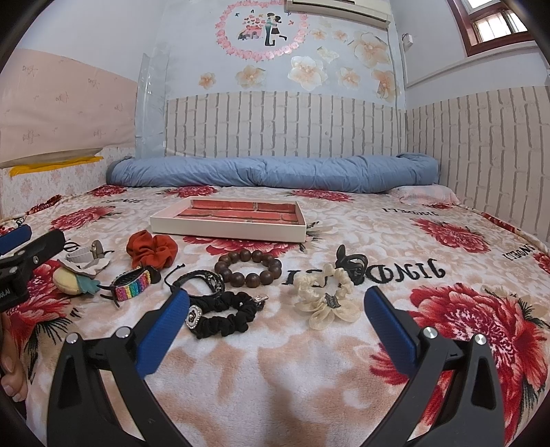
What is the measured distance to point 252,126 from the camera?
4.393 feet

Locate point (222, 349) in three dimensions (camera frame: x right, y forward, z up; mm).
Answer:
(-43, 147, -101)

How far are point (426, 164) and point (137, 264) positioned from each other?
4.262ft

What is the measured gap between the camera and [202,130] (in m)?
1.344

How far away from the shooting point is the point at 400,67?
44.25 inches

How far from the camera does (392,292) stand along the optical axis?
24.0 centimetres

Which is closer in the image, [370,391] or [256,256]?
[370,391]

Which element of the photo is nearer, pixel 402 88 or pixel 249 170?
pixel 249 170

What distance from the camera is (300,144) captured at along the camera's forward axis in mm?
1378

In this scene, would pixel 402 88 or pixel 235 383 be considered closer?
pixel 235 383

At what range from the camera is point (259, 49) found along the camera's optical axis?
114.4 centimetres

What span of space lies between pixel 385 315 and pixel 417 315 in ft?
0.528

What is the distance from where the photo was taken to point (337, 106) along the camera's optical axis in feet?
4.208

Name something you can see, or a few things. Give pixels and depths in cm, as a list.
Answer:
- small black clip [351,263]: 27.4 cm

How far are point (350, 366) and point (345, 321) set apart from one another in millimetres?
57

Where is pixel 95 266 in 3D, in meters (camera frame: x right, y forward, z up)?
(-0.277, 0.234, -0.064)

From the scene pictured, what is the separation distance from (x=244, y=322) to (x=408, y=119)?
1.743 meters

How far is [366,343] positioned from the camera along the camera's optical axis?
0.520ft
